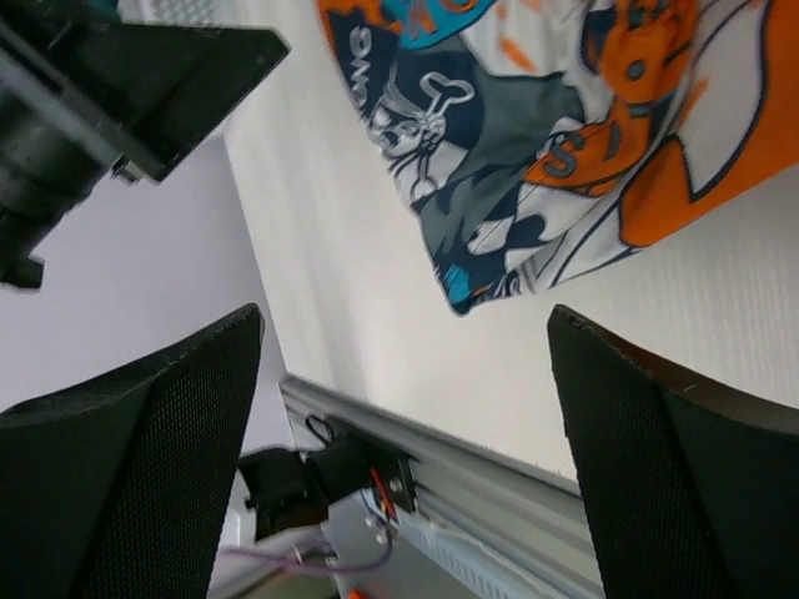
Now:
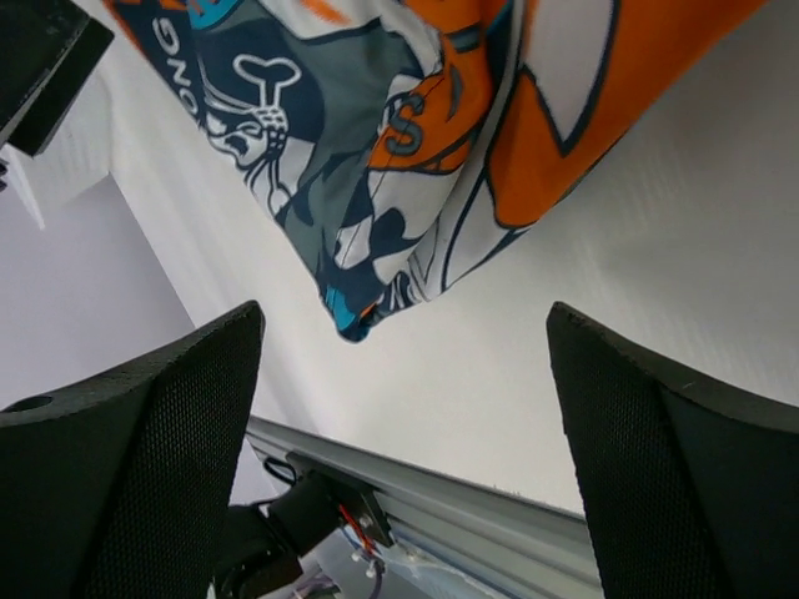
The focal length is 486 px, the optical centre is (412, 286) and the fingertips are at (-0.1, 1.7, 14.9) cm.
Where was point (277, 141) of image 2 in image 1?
[430, 142]
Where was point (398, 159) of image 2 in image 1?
[551, 179]
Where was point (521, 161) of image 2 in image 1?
[653, 200]
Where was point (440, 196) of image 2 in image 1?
[578, 213]
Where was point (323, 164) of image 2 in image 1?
[477, 169]
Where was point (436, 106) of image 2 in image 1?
[594, 147]
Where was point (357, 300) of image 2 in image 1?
[480, 279]
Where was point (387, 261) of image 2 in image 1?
[517, 254]
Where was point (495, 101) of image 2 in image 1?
[645, 154]
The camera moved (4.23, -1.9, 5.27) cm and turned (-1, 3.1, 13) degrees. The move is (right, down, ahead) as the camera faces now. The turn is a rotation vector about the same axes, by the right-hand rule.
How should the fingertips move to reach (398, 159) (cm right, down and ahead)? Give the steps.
Match in image 1: (551, 179)
Lens distortion: small
Without the rotation = (551, 179) rotated by (1, -3.1, -13) degrees = (496, 146)
Disparity in x = 496 - 398 = 98 px
Pixels from centre = 496 - 412 = 84 px
Depth = (focal length * move right - pixels from centre * move ahead) / disparity = (486 * 4.23 - 84 * 5.27) / 98 = (2055.78 - 442.68) / 98 = 1613.1 / 98 = 16.5 cm
Right of the camera = (x - centre x) * depth / focal length = (398 - 412) * 16.5 / 486 = -0.5 cm
Down from the camera = (y - centre y) * depth / focal length = (159 - 286) * 16.5 / 486 = -4.3 cm
Offset = (right, down, depth) - fingertips = (-0.5, -4.3, 16.5) - (-0.1, 1.7, 14.9) = (-0.4, -6.0, 1.6) cm
Between the fingers? no
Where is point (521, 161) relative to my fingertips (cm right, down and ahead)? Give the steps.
Match in image 1: (653, 200)
Lens distortion: small
Without the rotation = (653, 200) rotated by (1, -3.1, -13) degrees = (597, 145)
Disparity in x = 597 - 521 = 76 px
Pixels from centre = 597 - 412 = 185 px
Depth = (focal length * move right - pixels from centre * move ahead) / disparity = (486 * 4.23 - 185 * 5.27) / 76 = (2055.78 - 974.95) / 76 = 1080.83 / 76 = 14.2 cm
Right of the camera = (x - centre x) * depth / focal length = (521 - 412) * 14.2 / 486 = 3.2 cm
Down from the camera = (y - centre y) * depth / focal length = (161 - 286) * 14.2 / 486 = -3.7 cm
Offset = (right, down, depth) - fingertips = (3.2, -3.7, 14.2) - (-0.1, 1.7, 14.9) = (3.3, -5.4, -0.7) cm
Between the fingers? no
